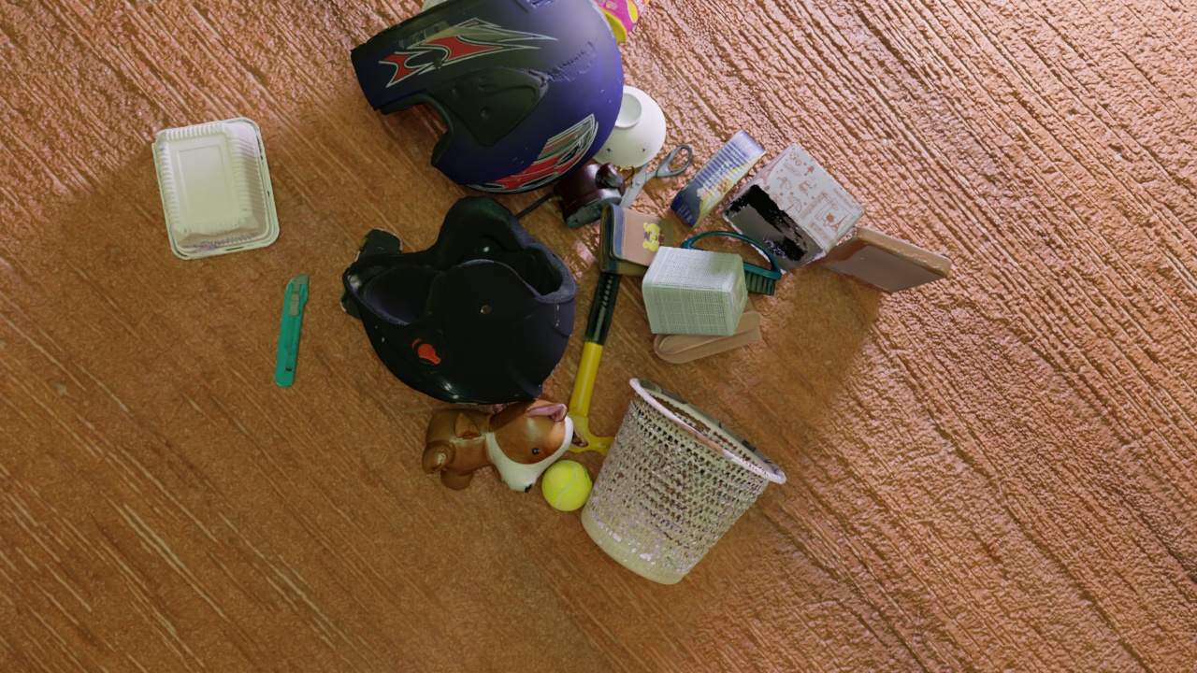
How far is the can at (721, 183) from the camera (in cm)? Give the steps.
Edges: (754, 139), (679, 218)
True size across the view ≈ 14.7 cm
Size in the image = √((754 − 679)² + (218 − 139)²) = 109 px
Focal length ≈ 860 px
Depth = focal length × true size / size in the image = 860 × 14.7 / 109 = 116.0 cm
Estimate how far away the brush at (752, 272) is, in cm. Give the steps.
Edges: (687, 238), (773, 294)
True size across the view ≈ 13.9 cm
Size in the image = √((773 − 687)² + (294 − 238)²) = 103 px
Depth = focal length × true size / size in the image = 860 × 13.9 / 103 = 116.1 cm
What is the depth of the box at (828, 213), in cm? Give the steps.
Edges: (760, 170), (914, 287)
True size across the view ≈ 25.3 cm
Size in the image = √((914 − 760)² + (287 − 170)²) = 193 px
Depth = focal length × true size / size in the image = 860 × 25.3 / 193 = 112.7 cm
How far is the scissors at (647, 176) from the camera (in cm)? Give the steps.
Edges: (615, 204), (693, 151)
True size across the view ≈ 13.0 cm
Size in the image = √((693 − 615)² + (204 − 151)²) = 94 px
Depth = focal length × true size / size in the image = 860 × 13.0 / 94 = 118.9 cm
